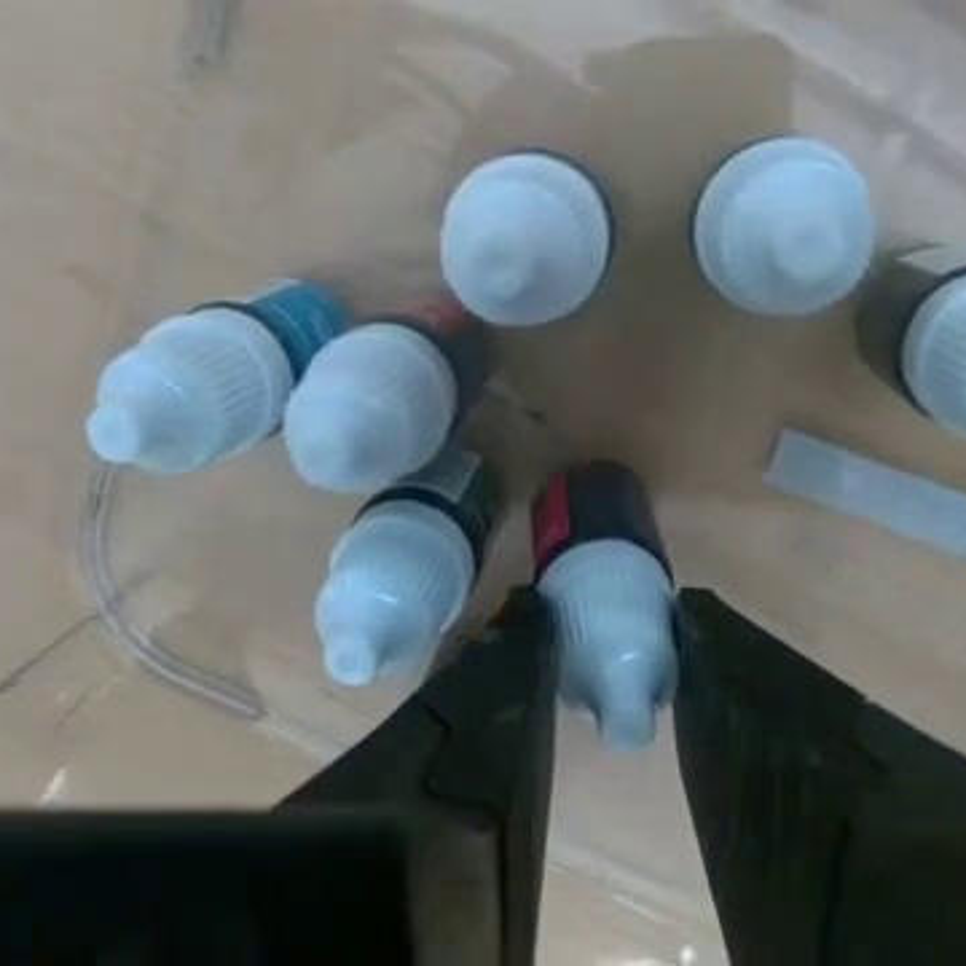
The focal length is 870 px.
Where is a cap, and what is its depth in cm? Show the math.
Pixel: (527, 226)
Endpoints: (441, 238), (610, 238)
Size in the image = 610 - 441 = 169 px
Actual size ≈ 1.8 cm
Distance from the camera = focal length * actual size / size in the image = 870 * 1.8 / 169 = 9.3 cm
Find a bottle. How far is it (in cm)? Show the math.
Pixel: (191, 390)
Endpoints: (190, 312), (247, 445)
Size in the image = sqrt((247 - 190)^2 + (445 - 312)^2) = 145 px
Actual size ≈ 1.7 cm
Distance from the camera = focal length * actual size / size in the image = 870 * 1.7 / 145 = 10.2 cm
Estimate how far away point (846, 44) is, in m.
0.11
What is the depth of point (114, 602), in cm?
16.0
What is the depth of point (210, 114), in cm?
12.7
